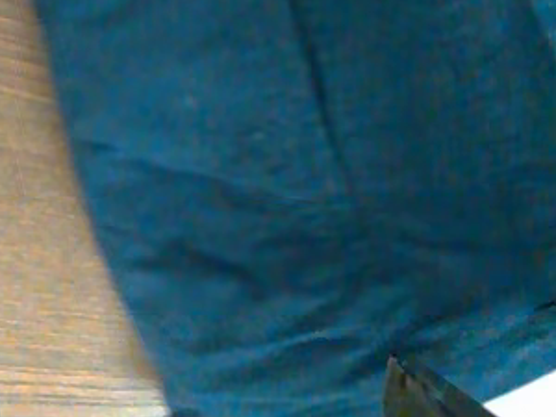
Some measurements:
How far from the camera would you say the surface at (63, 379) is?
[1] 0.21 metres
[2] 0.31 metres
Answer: [2] 0.31 metres
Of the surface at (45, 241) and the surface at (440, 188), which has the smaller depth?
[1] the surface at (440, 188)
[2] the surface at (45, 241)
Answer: [2] the surface at (45, 241)
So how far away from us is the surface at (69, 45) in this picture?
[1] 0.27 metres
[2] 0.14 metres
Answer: [1] 0.27 metres
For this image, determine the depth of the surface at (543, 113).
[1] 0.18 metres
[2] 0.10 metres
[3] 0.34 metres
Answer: [3] 0.34 metres
